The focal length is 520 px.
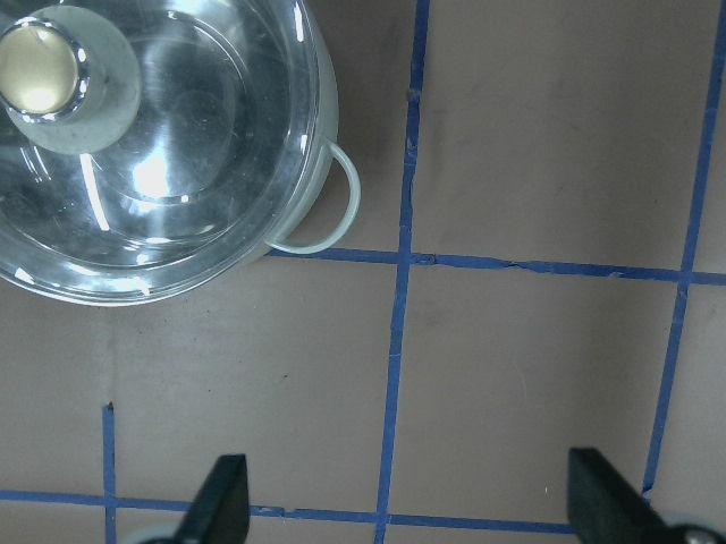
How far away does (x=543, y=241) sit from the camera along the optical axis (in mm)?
438

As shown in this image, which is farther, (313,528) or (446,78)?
(313,528)

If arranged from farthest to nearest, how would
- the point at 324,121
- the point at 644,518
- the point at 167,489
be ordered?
the point at 167,489, the point at 324,121, the point at 644,518

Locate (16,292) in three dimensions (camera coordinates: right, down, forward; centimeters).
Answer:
(-30.3, 2.1, 44.7)

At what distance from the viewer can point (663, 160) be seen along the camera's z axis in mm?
428

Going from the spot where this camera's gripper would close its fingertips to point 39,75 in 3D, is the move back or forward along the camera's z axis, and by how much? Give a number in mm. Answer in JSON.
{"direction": "forward", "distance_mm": 69}

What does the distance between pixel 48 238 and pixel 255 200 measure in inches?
5.24

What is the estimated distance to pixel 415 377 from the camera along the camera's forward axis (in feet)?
1.500

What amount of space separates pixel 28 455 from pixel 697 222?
2.027 ft

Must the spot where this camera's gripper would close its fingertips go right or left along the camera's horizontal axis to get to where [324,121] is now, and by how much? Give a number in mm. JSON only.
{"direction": "left", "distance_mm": 37}

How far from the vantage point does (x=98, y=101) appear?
0.803 ft

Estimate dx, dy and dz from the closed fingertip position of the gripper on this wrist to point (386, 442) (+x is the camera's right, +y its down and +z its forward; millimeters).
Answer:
(4, 95, 307)

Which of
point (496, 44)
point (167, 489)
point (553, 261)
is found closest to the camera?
point (496, 44)

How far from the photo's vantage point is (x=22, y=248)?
12.33 inches

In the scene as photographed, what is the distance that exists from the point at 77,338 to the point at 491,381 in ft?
1.187

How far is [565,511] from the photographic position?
1.569 feet

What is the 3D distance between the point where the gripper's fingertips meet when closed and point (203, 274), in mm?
190

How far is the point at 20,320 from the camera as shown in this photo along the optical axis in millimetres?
451

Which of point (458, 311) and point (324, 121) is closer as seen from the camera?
point (324, 121)

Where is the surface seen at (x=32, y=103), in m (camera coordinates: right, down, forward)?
(-0.149, -0.073, 0.230)

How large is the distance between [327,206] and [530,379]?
0.230 m

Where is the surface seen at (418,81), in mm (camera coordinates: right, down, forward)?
(38, -150, 417)

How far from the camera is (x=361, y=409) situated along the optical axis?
1.515 feet

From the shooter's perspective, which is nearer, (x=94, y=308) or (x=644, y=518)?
(x=644, y=518)

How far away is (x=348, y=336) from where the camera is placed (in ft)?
1.480

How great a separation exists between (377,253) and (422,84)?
141mm

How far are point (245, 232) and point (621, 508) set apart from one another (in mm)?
242
